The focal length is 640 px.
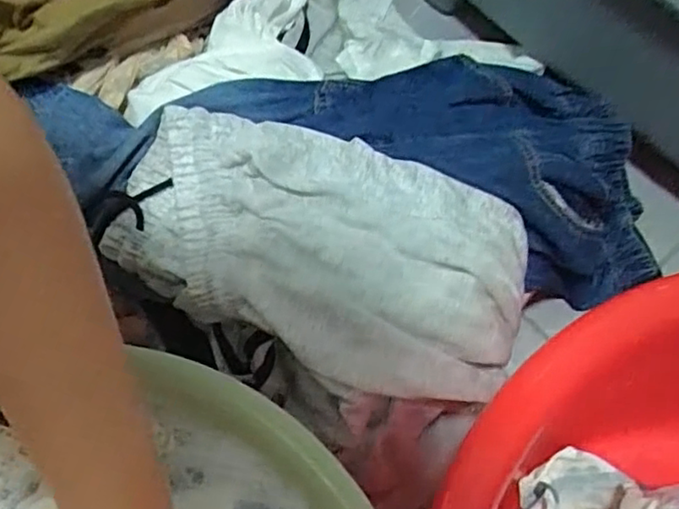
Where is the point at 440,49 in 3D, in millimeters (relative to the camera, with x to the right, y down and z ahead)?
(86, -174, 546)

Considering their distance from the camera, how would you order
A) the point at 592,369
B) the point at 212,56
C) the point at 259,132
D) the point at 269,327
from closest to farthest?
the point at 592,369 → the point at 269,327 → the point at 259,132 → the point at 212,56

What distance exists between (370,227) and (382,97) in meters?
0.130

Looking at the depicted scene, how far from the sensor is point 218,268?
0.415 metres

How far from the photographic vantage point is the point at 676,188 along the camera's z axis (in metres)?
0.565

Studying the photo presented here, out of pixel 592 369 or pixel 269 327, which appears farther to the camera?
pixel 269 327

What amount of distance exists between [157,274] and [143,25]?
0.816 ft

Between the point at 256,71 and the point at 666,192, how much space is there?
37.2cm

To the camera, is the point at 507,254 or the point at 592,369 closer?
the point at 592,369

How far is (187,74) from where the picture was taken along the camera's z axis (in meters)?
0.480

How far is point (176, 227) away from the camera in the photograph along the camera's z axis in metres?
0.438

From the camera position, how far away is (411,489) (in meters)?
0.467

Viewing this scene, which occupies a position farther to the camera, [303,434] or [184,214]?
[184,214]

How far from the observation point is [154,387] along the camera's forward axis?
0.370 meters

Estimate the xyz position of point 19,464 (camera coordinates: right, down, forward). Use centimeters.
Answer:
(-18.6, 12.2, 37.1)

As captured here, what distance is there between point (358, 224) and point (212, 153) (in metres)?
0.110

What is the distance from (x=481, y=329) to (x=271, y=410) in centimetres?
14.6

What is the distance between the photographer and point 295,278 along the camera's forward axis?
1.319ft

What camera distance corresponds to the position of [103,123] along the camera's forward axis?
1.600 feet

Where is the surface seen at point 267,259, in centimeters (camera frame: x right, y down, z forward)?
(-4.6, 0.3, 41.2)

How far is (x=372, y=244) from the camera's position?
1.381 feet

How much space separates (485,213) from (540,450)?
16.9cm

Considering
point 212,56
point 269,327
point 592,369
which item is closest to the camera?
point 592,369
